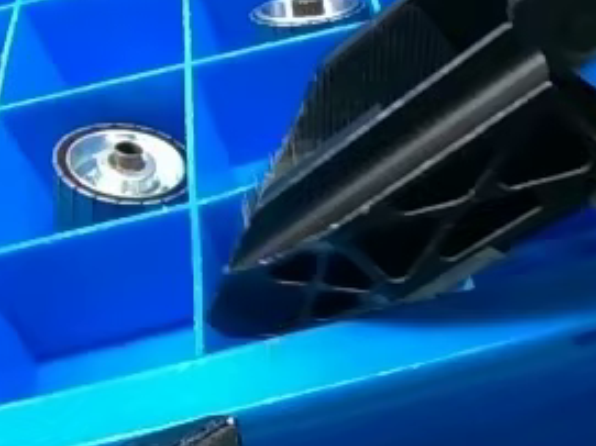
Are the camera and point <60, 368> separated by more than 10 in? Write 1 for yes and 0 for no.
0
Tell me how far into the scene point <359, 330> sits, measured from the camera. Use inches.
Its depth is about 5.2 in.
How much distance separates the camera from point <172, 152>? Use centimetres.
The depth is 21.8 cm.
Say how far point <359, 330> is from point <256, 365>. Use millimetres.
17 mm
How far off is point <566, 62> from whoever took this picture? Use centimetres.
Somewhere near 11.0 cm.
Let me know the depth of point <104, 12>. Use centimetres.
About 24.7 cm.
